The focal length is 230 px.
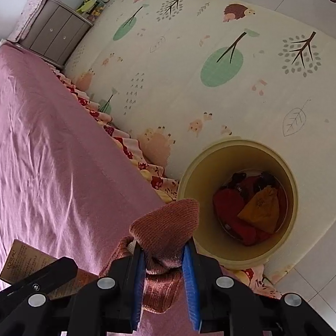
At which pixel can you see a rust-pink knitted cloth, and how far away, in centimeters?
[165,228], 13.1 centimeters

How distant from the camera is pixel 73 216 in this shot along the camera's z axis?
359 mm

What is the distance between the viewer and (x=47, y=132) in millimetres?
494

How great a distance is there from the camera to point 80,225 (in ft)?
1.146

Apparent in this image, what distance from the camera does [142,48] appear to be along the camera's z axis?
1092 millimetres

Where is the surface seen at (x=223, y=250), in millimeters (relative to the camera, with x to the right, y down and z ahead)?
(146, 212, 546)

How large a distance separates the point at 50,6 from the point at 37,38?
9.99 inches

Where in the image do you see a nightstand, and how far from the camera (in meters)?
(57, 31), 1.298 meters

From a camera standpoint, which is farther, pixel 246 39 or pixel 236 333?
pixel 246 39

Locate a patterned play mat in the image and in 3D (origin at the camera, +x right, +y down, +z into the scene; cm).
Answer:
[237, 57], at (28.1, -45.2, 81.3)

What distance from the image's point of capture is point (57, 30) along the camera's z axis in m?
1.286

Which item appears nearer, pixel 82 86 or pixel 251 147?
pixel 251 147

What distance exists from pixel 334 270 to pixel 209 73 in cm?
87.3

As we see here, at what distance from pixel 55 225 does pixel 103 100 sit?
3.014ft

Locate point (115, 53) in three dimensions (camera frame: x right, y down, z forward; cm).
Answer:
(-30.8, -69.2, 120.3)

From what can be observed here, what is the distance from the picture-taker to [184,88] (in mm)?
915

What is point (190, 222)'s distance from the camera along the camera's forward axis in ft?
0.444

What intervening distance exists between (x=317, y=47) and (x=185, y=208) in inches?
35.81

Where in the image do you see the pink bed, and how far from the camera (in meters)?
(46,165), 0.443 meters

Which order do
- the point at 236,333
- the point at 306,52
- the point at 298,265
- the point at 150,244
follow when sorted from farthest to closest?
the point at 306,52, the point at 298,265, the point at 150,244, the point at 236,333

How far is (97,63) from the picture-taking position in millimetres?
1269
